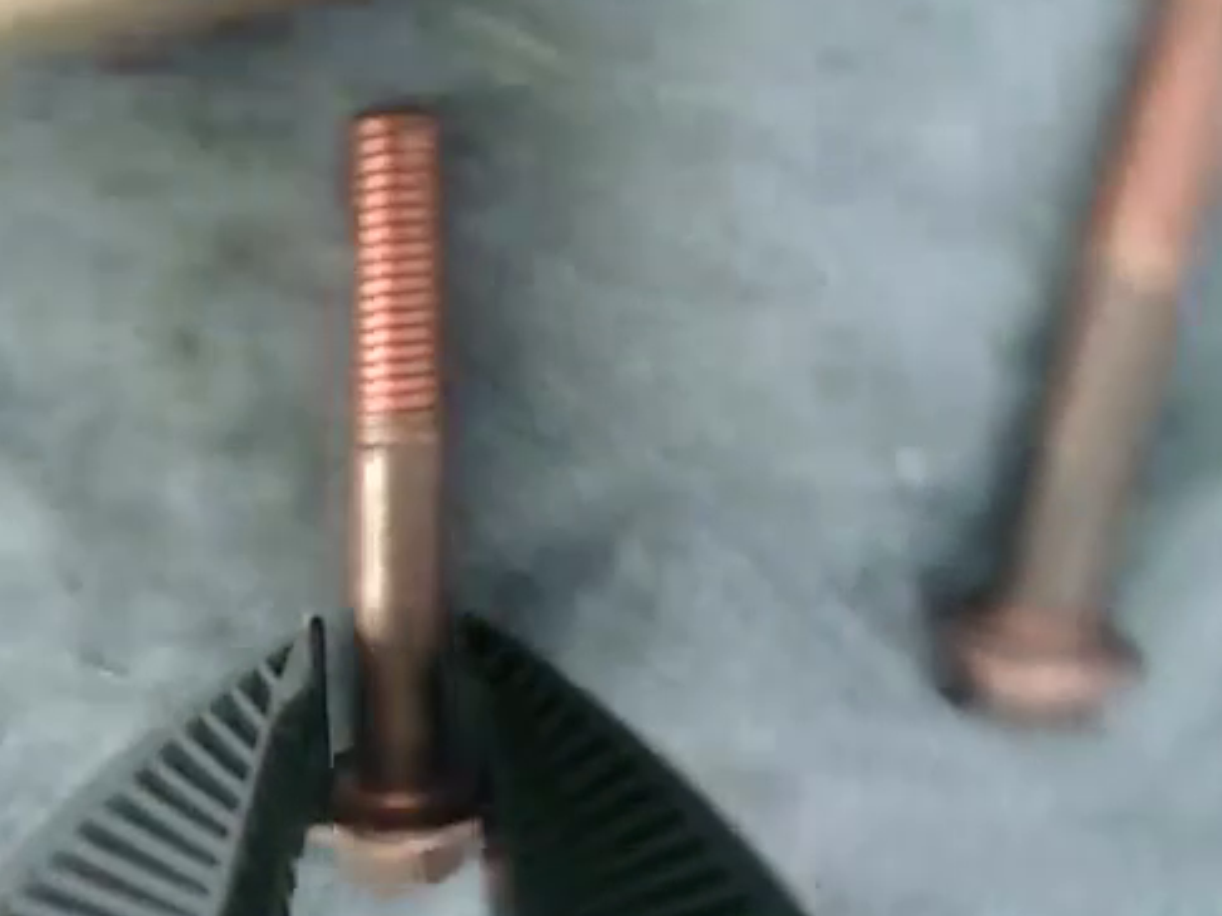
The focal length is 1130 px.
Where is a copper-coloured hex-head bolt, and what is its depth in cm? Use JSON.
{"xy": [400, 796], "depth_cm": 11.7}
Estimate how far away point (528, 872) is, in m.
0.094
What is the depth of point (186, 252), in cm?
11.4
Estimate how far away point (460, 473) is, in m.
0.125
